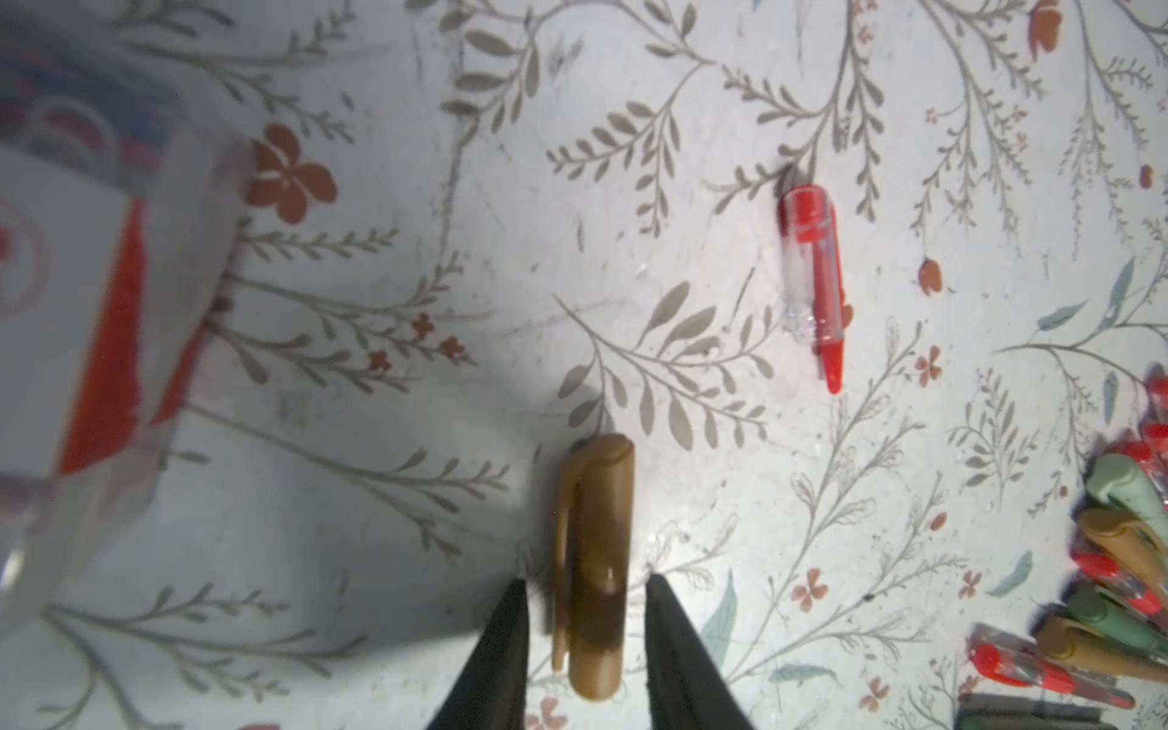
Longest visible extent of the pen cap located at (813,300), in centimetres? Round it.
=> It's about 4 cm long.
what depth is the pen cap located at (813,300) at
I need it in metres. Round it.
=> It's roughly 0.11 m from the lens.
